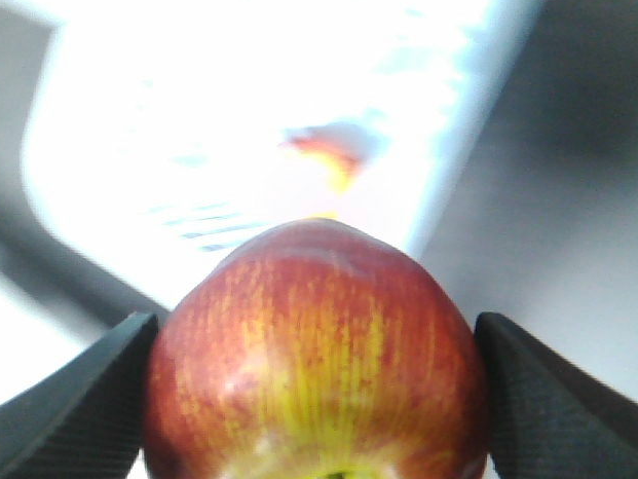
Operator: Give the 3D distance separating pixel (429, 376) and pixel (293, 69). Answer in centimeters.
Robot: 32.1
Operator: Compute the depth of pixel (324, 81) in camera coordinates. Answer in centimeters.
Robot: 36.9
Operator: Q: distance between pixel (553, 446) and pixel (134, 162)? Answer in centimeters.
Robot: 35.5
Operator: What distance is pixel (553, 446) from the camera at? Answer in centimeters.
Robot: 8.4
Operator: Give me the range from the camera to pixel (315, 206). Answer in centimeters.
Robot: 36.2
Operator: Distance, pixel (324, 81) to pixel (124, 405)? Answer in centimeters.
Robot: 31.0
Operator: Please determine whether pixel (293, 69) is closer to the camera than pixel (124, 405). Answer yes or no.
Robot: No
